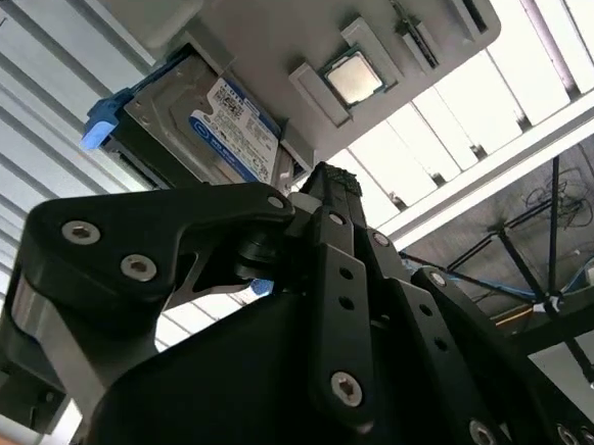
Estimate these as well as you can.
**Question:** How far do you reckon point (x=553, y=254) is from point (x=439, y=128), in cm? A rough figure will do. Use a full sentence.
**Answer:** As the crow flies, point (x=553, y=254) to point (x=439, y=128) is 99 cm.

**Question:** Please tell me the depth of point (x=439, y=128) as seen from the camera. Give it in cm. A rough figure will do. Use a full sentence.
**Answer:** Seen from the camera, point (x=439, y=128) lies at a depth of 33 cm.

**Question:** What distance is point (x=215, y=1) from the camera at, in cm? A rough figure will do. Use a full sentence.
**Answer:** The estimated depth of point (x=215, y=1) from the camera is 27 cm.

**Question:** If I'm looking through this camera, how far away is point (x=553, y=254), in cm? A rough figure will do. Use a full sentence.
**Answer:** The camera is separated from point (x=553, y=254) by 110 cm.

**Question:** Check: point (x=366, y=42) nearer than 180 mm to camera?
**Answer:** No

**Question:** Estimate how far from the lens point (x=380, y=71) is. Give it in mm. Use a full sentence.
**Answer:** Relative to the camera, point (x=380, y=71) sits at a depth of 285 mm.

